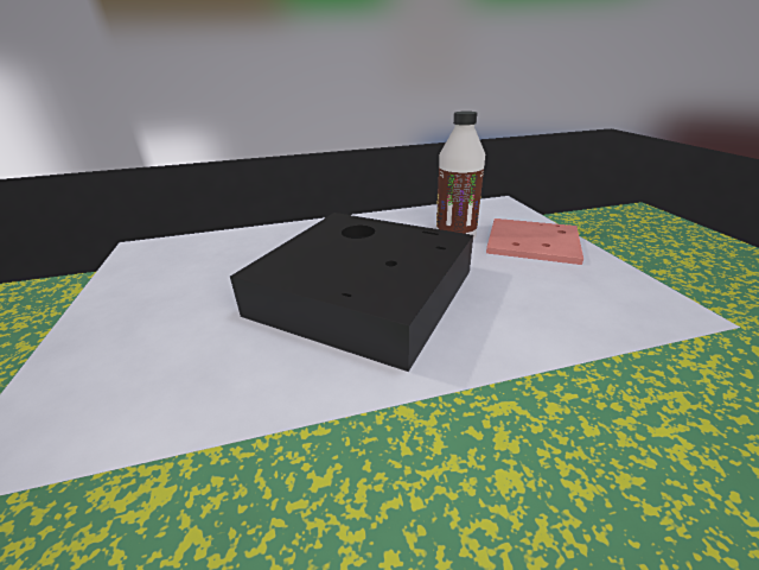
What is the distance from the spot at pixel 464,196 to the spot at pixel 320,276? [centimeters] 25.1
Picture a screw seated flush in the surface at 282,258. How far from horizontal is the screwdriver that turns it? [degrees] 90
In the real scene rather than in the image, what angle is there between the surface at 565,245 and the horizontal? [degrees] 0
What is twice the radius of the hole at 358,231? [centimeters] 4.2
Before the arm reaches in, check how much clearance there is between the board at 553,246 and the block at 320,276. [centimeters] 6.0
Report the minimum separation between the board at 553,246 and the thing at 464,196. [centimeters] 2.0
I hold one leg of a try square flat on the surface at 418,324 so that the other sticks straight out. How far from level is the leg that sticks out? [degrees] 1
